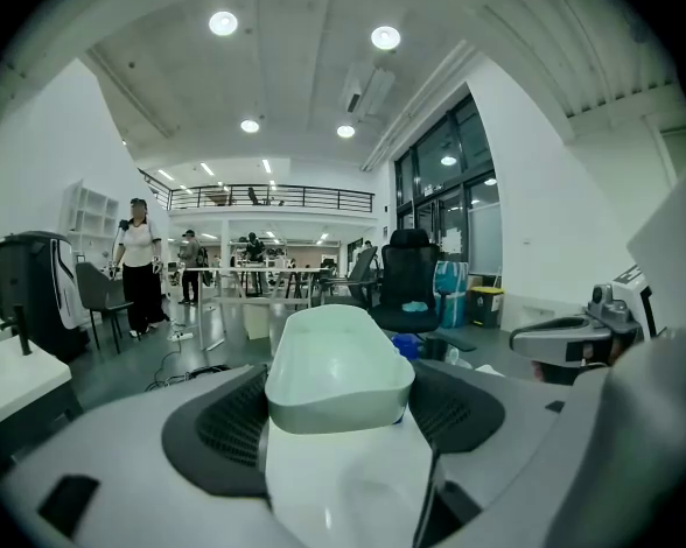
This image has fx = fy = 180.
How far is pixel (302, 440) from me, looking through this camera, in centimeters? Around 22.0 cm.
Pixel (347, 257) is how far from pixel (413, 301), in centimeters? Around 598.2 cm.
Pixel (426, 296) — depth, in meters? Around 1.346 m.
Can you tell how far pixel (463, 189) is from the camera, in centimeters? Around 286.0 cm.
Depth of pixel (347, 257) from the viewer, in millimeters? Around 7211 mm.
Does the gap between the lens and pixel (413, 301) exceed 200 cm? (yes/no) No.
